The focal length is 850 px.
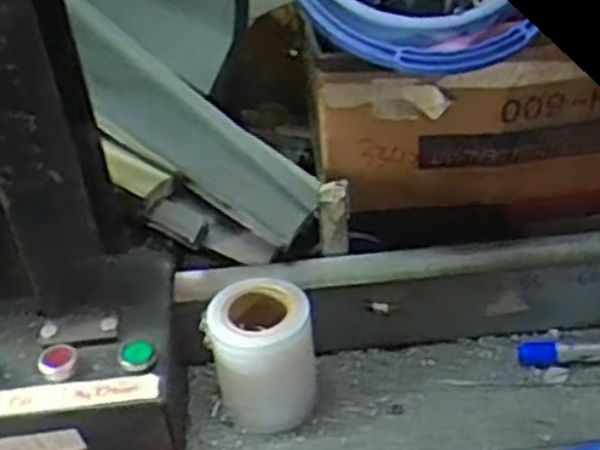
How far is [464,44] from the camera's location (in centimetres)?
65.2

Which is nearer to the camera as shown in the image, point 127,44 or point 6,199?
point 6,199

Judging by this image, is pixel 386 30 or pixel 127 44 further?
pixel 127 44

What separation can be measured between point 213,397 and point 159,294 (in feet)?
0.334

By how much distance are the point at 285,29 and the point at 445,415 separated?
382 millimetres

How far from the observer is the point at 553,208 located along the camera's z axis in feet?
2.673

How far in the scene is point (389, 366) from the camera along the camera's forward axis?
75.5cm

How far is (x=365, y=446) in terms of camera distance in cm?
67.5

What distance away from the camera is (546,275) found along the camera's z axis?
734mm

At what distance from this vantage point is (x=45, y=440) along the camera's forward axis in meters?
0.648

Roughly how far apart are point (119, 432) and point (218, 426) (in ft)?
0.326

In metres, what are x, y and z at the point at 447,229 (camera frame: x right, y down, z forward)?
(0.142, 0.005, 0.813)

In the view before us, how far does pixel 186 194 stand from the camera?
762 millimetres

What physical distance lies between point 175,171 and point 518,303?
326 millimetres

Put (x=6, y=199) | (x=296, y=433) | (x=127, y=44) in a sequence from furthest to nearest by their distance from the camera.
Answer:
(x=127, y=44), (x=296, y=433), (x=6, y=199)

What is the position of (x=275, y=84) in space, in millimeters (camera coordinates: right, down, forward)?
(-24, -140, 850)

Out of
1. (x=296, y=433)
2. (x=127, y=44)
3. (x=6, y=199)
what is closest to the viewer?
(x=6, y=199)

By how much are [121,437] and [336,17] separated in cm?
35.8

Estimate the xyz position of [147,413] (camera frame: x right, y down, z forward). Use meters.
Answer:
(-0.115, 0.141, 0.637)

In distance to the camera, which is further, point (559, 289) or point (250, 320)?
point (559, 289)

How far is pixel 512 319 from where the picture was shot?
762 mm

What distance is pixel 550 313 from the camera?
0.761m

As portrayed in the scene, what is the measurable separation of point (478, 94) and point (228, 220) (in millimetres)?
243
